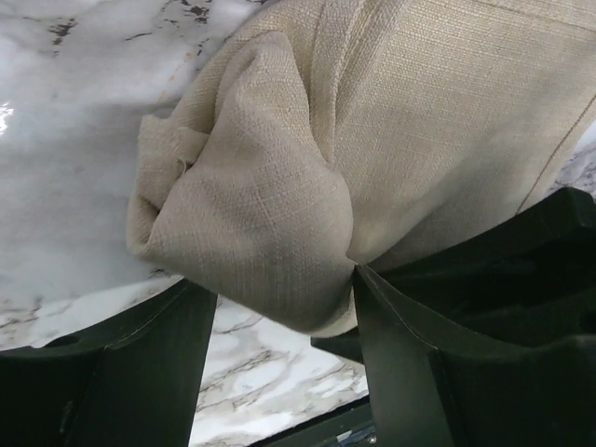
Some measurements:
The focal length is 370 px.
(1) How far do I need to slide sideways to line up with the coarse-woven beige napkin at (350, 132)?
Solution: 1.0 inches right
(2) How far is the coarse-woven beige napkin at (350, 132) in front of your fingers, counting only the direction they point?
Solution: 1.6 inches
